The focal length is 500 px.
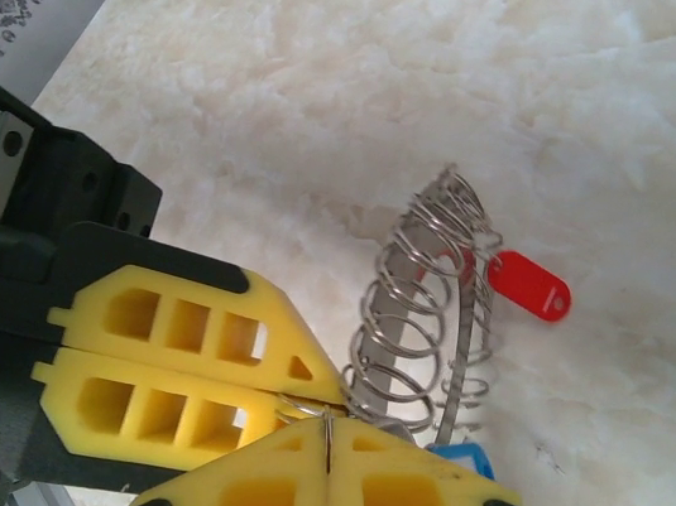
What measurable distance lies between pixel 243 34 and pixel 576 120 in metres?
0.308

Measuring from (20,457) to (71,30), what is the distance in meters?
0.710

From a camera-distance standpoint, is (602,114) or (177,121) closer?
(602,114)

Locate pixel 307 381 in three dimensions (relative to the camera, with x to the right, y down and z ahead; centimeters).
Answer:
(-0.7, 2.9, 11.2)

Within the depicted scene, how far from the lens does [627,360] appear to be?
230 mm

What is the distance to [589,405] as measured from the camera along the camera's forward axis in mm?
230

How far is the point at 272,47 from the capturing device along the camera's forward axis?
16.88 inches

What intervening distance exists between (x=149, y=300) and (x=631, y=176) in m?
0.250

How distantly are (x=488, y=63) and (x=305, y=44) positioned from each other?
16.0 centimetres

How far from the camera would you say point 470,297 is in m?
0.265

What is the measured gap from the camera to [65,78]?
1.924 ft

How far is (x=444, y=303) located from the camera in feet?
0.906

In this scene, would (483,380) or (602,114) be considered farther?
(602,114)

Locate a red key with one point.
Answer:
(530,288)

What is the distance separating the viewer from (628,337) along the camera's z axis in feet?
0.763

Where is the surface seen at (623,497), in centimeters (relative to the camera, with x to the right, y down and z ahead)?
(12.2, 10.5, 21.2)

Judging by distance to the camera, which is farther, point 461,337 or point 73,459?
point 461,337

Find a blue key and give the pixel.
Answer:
(460, 461)

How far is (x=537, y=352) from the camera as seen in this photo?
0.813 feet
